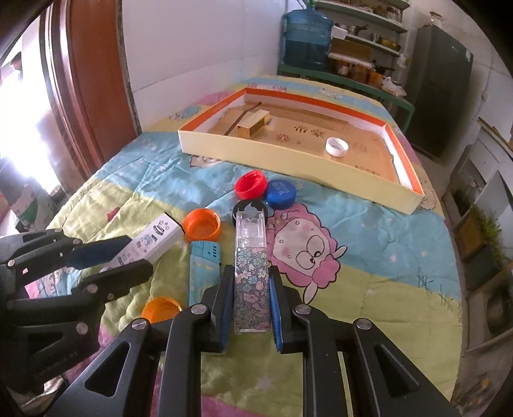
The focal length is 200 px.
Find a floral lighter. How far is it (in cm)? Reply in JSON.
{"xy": [252, 307], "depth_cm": 9.8}
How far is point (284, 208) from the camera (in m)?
0.18
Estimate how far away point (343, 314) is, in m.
0.12
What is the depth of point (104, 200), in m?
0.18
